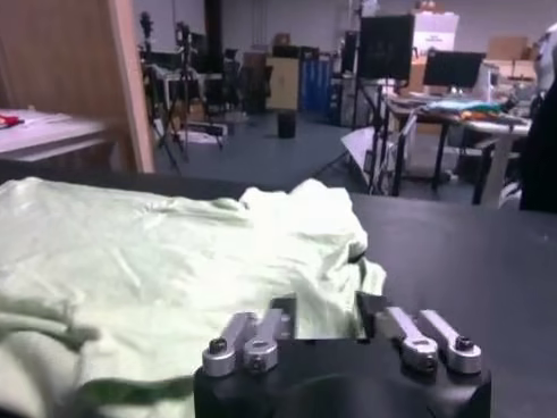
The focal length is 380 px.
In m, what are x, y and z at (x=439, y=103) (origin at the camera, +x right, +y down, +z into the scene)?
(0.777, -0.505, 1.741)

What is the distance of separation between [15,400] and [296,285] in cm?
19.2

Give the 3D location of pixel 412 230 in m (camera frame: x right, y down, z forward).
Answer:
(0.167, 0.026, 0.452)

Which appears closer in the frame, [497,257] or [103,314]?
[103,314]

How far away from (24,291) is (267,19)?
720.2 cm

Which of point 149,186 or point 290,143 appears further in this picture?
point 290,143

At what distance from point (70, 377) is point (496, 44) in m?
7.148

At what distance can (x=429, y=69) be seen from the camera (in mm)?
3462

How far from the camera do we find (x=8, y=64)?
1471 millimetres

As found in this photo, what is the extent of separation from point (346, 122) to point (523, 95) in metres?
3.966

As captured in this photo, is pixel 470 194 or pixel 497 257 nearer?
pixel 497 257

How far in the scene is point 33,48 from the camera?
1.453 meters

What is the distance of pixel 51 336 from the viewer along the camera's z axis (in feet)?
0.821

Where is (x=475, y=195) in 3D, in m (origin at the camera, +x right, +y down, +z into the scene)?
(1.163, -0.077, 2.101)

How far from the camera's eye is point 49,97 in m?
1.519

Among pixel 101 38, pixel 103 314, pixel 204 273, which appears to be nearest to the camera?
pixel 103 314

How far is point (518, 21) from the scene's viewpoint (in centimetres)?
571.9

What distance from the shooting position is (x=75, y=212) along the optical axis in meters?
0.484

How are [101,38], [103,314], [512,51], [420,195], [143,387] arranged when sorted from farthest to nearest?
[512,51] → [420,195] → [101,38] → [103,314] → [143,387]

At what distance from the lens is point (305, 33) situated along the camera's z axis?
22.115 ft

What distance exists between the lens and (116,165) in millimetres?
1312

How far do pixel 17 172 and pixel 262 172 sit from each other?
300.3cm

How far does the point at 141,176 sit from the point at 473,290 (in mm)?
526
